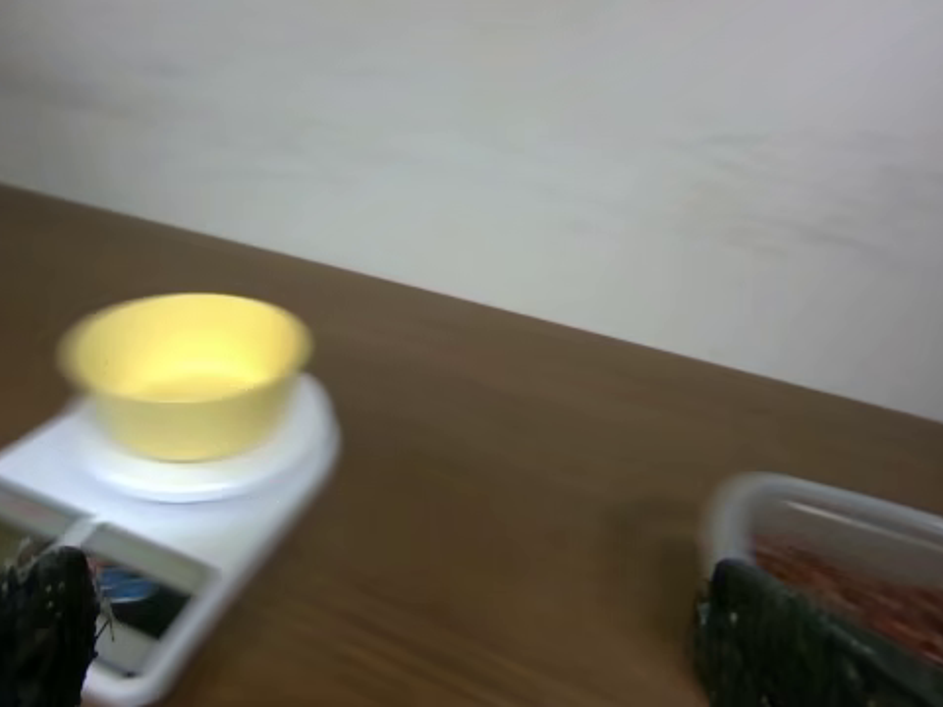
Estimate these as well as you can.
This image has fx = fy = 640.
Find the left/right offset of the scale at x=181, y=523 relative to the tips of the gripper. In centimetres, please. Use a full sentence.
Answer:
The sideways correction needed to align the end effector with the scale at x=181, y=523 is 10.8 cm to the left.
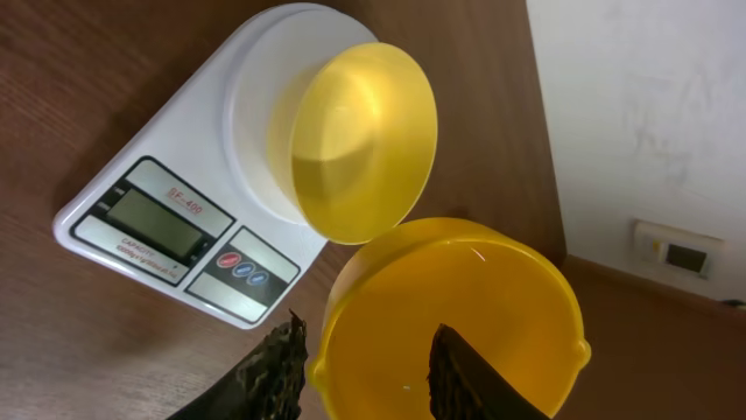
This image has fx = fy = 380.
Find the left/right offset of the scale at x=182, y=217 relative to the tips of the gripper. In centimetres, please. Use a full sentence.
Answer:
The sideways correction needed to align the end effector with the scale at x=182, y=217 is 11.2 cm to the left.
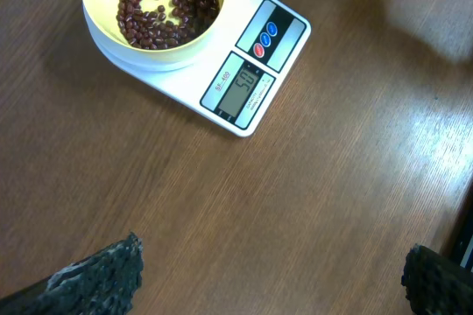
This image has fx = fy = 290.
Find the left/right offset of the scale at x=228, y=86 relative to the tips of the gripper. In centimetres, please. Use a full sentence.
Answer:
The sideways correction needed to align the end effector with the scale at x=228, y=86 is 5.2 cm to the left.
